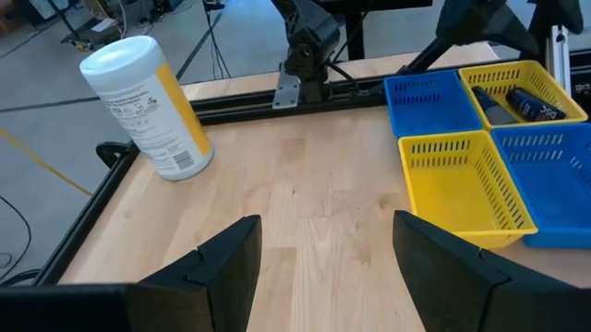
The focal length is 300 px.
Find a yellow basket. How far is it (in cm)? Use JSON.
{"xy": [463, 190], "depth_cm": 39.2}
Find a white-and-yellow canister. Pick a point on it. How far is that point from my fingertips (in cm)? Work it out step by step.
Where the fingertips would meet: pixel (325, 221), depth ≈ 11.0 cm
White-and-yellow canister: pixel (126, 70), depth ≈ 37.8 cm
Ahead = object depth − fingertip depth = 37.8 − 11.0 = 26.8 cm
Right of the fingertips ≈ -22.9 cm
Down from the fingertips ≈ -14.5 cm
Straight-line distance = √(ahead² + right² + down²) = √(26.8² + (-22.9)² + (-14.5)²) = 38.1 cm
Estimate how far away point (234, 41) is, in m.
3.008
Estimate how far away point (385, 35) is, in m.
2.518
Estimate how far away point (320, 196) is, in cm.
43.4
